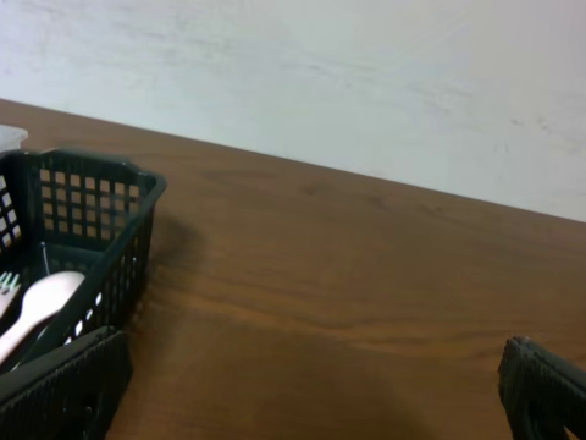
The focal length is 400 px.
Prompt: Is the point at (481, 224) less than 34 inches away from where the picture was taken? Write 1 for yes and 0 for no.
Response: 1

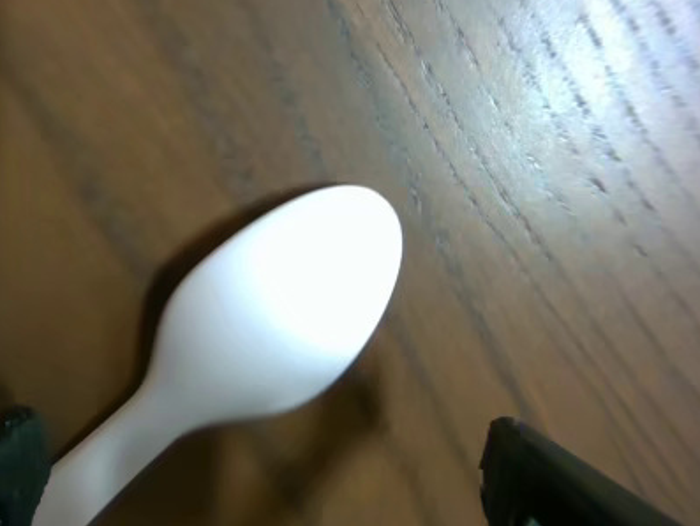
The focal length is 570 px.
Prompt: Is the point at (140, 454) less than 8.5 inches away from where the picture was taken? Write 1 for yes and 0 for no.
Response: 1

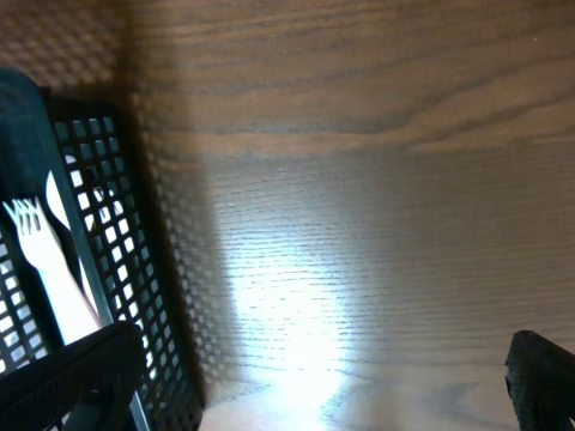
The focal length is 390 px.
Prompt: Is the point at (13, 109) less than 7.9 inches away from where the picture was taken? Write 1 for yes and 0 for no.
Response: 0

